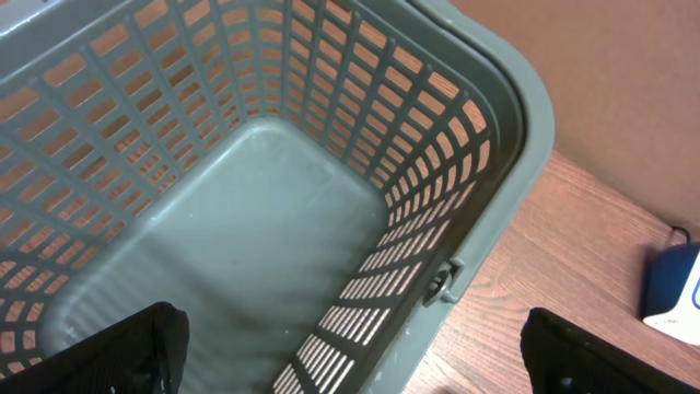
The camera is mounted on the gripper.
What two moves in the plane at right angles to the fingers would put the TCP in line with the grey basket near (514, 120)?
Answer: Right 10.3 cm / up 1.8 cm.
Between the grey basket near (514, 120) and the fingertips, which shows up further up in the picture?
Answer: The grey basket near (514, 120).
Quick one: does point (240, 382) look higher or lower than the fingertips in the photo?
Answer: Lower.
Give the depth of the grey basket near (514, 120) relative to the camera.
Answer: 22.3 cm.
